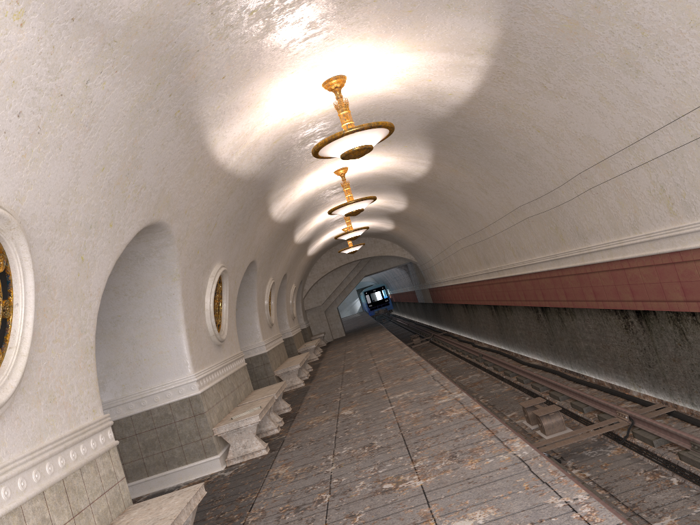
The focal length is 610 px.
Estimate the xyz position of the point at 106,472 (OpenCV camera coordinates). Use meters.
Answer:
(-1.82, 1.57, 4.55)

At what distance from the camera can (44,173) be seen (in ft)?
12.5

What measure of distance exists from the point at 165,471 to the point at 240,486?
5.15 ft

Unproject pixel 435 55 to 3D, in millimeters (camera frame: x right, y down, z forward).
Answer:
(938, -2287, 6682)

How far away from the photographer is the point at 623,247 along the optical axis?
24.8ft

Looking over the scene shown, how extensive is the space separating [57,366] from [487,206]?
9.34m

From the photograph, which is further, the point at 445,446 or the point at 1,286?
the point at 445,446

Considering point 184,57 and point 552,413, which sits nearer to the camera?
point 184,57

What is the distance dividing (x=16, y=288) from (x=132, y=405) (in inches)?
165

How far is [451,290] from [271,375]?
31.1 feet

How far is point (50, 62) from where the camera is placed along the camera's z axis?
3.41 m

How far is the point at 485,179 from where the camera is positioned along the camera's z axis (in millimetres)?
10753

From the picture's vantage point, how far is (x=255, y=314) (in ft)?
44.3

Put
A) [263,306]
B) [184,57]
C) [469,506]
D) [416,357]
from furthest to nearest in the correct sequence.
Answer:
[263,306] → [416,357] → [184,57] → [469,506]

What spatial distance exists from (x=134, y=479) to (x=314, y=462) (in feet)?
8.45

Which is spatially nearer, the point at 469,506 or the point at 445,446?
the point at 469,506

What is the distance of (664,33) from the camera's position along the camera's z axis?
475 cm

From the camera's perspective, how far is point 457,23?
5.90 meters

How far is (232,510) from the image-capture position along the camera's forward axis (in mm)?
5570

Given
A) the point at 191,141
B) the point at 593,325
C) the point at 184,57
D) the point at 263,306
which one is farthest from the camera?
the point at 263,306

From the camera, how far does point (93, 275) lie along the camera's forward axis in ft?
15.9

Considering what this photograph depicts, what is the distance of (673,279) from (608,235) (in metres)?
1.34

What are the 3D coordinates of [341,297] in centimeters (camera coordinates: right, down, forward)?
(-40, 166, 2856)
